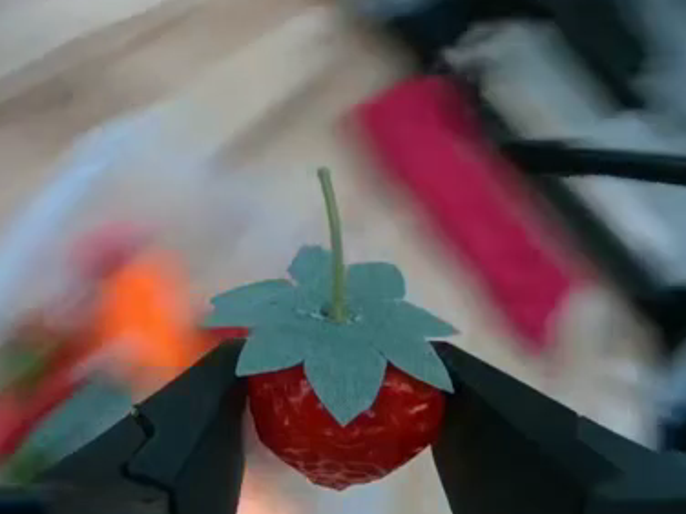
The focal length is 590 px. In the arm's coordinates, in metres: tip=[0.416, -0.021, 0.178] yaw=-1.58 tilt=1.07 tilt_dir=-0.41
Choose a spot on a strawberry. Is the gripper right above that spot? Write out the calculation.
Strawberry: at (343, 409)
Going straight down, the gripper lands at: (337, 366)
Error right in the image ≈ -0.013 m
Error up in the image ≈ -0.015 m
Image right, in the arm's axes = (cos(yaw), sin(yaw)) = (cos(-1.58), sin(-1.58)) = (-0.009, -1.000)
Image up, in the arm's axes = (-sin(yaw), cos(yaw)) = (1.000, -0.009)
Move = error right * image right + error up * image up = -0.013 * (-0.009, -1.000) + (-0.015) * (1.000, -0.009) = (-0.015, 0.013) m
New position = tip + move = (0.416, -0.021) + (-0.015, 0.013) = (0.401, -0.008) m
Length of the move = sqrt((-0.015)^2 + 0.013^2) = 0.01985 m
Lined up (within 0.02 m)? 0.01985 < 0.02, so yes
